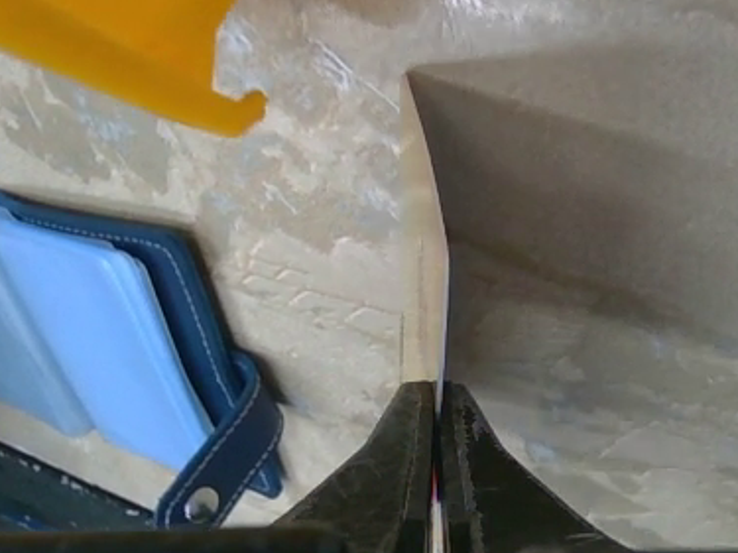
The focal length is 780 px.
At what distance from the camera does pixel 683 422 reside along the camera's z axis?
15.6cm

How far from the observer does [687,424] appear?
6.12 inches

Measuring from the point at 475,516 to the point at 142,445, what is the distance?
0.209 metres

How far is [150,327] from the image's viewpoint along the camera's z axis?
214 mm

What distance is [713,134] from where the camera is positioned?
0.388 feet

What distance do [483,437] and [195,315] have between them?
118 millimetres

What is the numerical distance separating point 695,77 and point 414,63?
0.161 ft

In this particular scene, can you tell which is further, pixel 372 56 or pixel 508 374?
pixel 508 374

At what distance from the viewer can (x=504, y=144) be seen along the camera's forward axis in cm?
14.0

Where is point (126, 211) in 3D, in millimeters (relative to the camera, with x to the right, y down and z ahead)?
(-63, -17, 212)

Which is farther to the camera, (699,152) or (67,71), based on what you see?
(699,152)

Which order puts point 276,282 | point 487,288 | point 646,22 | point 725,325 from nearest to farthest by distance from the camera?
point 646,22 → point 725,325 → point 487,288 → point 276,282

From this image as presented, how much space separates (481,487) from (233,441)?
5.14 inches

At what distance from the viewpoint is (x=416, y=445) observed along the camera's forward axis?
10.6 cm

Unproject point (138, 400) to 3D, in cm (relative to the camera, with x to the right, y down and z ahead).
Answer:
(-7.1, 3.9, 24.8)

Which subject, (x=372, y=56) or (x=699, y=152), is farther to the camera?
(x=372, y=56)

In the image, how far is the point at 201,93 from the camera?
0.372ft

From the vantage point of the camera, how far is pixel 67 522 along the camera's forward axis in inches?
15.37

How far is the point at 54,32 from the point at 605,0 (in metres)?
0.077

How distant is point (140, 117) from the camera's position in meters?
0.187

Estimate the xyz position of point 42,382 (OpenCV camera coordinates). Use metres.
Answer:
(-0.113, 0.037, 0.279)

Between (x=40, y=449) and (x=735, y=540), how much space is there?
298 mm

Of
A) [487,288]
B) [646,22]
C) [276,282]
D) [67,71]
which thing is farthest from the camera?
[276,282]
